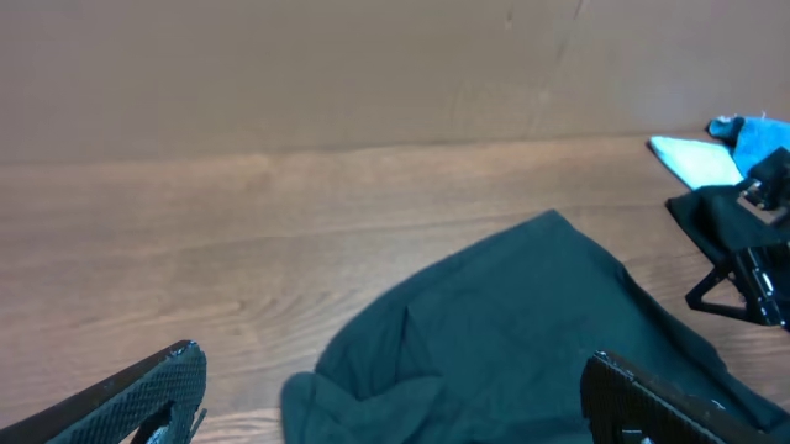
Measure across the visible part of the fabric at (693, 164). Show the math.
Actual span ≈ 13.6 cm
Edges: (660, 160), (737, 170)
Span in the image = √((737 − 660)² + (170 − 160)²) = 78 px
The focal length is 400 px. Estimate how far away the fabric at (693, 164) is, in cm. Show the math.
Depth = focal length × actual span ÷ span in the image = 400 × 13.6 ÷ 78 = 69.7 cm
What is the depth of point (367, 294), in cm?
48.3
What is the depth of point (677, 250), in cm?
57.2
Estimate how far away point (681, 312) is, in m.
0.507
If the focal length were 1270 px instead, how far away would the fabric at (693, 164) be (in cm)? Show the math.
Depth = focal length × actual span ÷ span in the image = 1270 × 13.6 ÷ 78 = 221.4 cm
